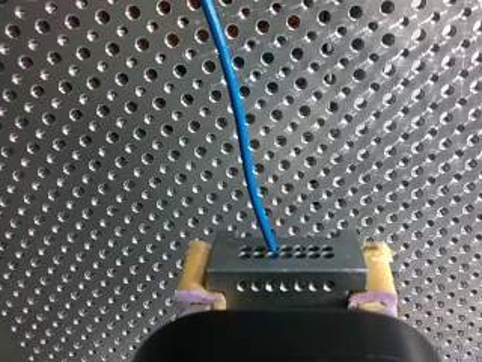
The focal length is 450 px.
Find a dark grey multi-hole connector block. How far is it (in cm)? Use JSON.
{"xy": [308, 275], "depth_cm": 11.2}
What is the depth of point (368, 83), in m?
0.314
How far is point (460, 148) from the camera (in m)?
0.339
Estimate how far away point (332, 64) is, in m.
0.307
